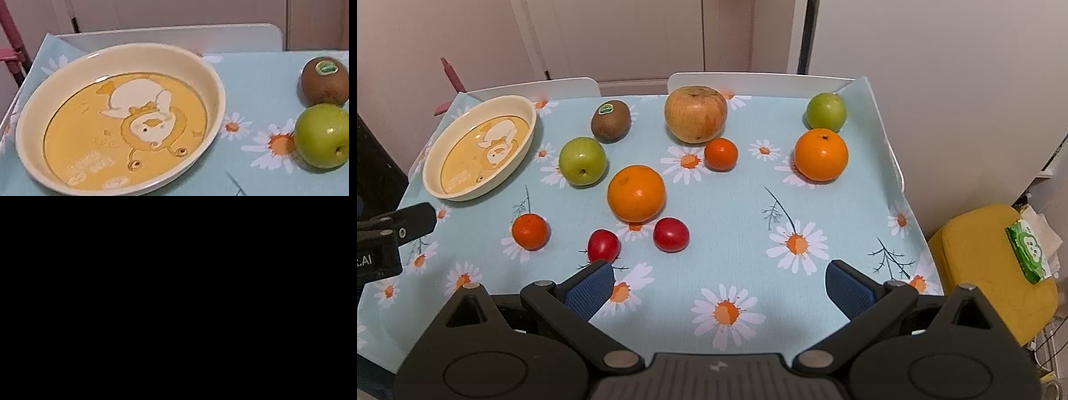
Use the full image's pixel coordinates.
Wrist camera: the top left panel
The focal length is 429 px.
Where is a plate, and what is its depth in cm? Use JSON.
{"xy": [35, 109], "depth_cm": 40.6}
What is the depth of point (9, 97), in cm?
116.3
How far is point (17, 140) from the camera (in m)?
0.362
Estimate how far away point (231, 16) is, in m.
1.468
